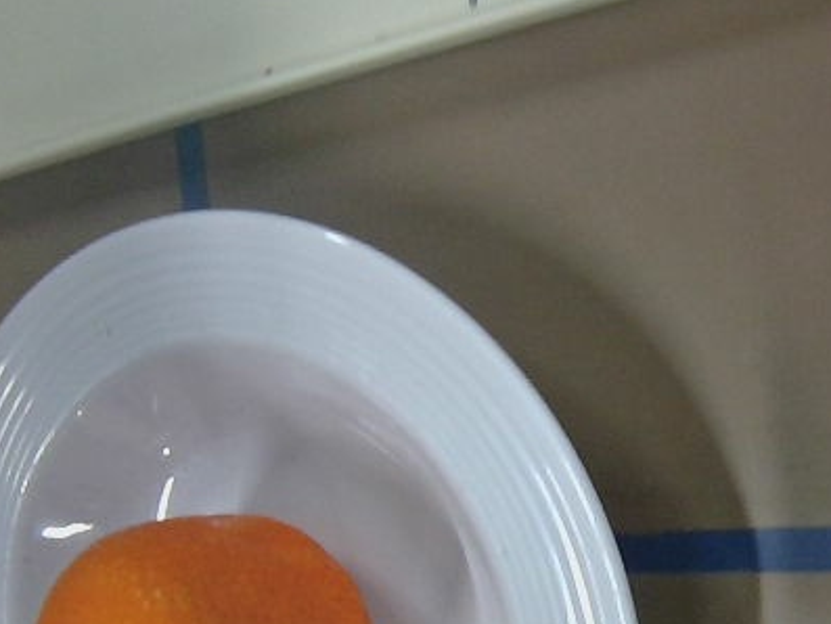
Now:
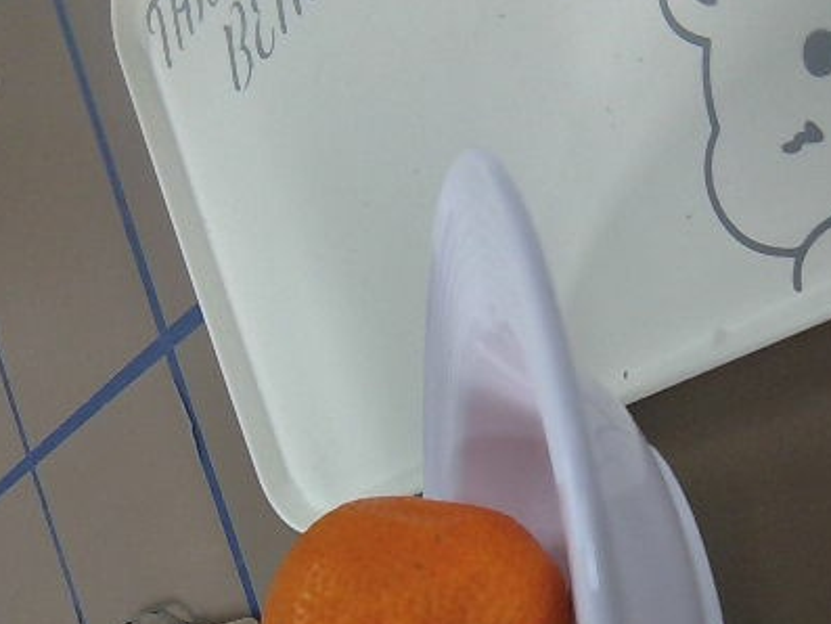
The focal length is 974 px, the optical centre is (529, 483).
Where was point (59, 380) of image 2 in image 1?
out of view
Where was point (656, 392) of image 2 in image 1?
[295, 96]
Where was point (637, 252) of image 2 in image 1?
out of view
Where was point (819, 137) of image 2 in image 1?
out of view
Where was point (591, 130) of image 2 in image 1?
out of view
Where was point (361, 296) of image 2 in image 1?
out of view
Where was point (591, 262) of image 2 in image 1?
out of view
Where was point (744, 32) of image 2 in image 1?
out of view
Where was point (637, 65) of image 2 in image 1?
out of view
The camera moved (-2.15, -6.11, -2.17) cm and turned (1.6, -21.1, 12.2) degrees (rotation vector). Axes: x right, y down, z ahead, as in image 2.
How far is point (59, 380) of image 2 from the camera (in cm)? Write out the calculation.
Same point in image 1: out of view, so can't triangulate
Depth by eye ≈ 59.0 cm
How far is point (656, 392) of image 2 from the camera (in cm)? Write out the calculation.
Same point in image 1: (295, 96)
Lens distortion: small
Without the rotation = (295, 96) rotated by (-1.6, 21.1, -12.2) degrees = (586, 157)
Disparity in y = 157 - 392 = -235 px
Pixels from centre = 157 - 483 = -326 px
Depth = (focal length × move down - pixels from centre × move ahead) / disparity = (974 × (-6.11) - (-326) × (-2.17)) / (-235) = (-5951.14 - 707.42) / (-235) = -6658.56 / (-235) = 28.3 cm
